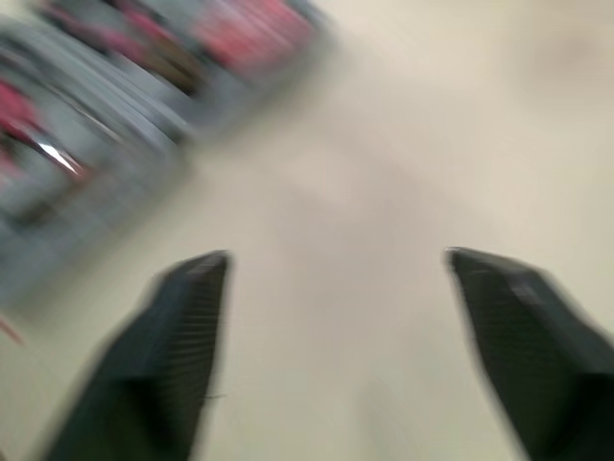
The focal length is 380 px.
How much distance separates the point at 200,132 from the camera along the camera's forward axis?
20.6 centimetres

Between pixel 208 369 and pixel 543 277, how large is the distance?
0.230 ft

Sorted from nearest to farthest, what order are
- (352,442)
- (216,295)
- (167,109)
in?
(216,295)
(352,442)
(167,109)

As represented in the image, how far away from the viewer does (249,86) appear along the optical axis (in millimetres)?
212

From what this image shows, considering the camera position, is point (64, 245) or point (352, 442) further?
point (64, 245)

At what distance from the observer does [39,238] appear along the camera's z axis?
18.2cm

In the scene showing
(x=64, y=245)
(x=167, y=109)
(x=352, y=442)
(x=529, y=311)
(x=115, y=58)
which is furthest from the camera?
(x=115, y=58)

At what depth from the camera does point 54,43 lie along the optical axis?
248 millimetres

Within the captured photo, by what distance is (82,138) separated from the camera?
208 millimetres

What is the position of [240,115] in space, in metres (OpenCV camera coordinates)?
(-0.039, -0.066, 0.215)

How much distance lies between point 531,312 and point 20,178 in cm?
23.7

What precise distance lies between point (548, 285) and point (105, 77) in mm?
252

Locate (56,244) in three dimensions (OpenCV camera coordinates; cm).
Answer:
(-11.8, 0.6, 17.3)

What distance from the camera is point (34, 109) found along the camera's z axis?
228 millimetres

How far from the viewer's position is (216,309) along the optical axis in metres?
0.086

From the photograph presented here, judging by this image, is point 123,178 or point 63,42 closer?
point 123,178

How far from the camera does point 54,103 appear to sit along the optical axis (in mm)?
228

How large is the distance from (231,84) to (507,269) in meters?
0.181

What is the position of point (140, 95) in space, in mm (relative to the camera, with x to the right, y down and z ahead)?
(-97, -78, 214)

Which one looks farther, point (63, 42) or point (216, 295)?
point (63, 42)

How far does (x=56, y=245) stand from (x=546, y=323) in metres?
0.193

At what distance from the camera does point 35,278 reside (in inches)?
6.65
